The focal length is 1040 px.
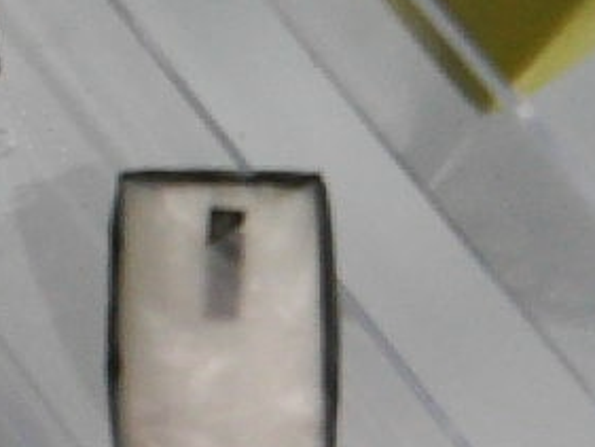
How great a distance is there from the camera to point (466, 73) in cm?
13.6

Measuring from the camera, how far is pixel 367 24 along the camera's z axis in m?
0.151

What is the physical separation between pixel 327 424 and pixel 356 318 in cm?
17.7

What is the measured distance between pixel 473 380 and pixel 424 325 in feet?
0.060

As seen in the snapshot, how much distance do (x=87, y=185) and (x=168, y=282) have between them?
0.587 ft

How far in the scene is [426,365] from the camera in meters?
0.265

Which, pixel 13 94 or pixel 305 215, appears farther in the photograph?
pixel 13 94

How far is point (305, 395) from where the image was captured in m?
0.089

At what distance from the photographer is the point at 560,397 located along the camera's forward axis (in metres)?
0.268

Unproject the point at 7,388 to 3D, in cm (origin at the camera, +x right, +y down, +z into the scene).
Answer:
(-7.0, 4.0, 24.6)

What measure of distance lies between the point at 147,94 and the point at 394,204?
70 mm

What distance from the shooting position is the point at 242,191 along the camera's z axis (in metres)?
0.090

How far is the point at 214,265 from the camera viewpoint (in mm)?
89

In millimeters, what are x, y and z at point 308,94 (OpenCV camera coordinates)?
(3, -34, 279)

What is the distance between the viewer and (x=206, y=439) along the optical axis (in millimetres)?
88

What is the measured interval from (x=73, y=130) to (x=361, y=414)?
102 mm

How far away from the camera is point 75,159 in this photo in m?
0.263

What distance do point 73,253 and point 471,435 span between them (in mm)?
109

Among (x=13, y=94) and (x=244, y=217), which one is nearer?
(x=244, y=217)

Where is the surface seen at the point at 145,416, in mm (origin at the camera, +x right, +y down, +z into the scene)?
(-13, 17, 88)
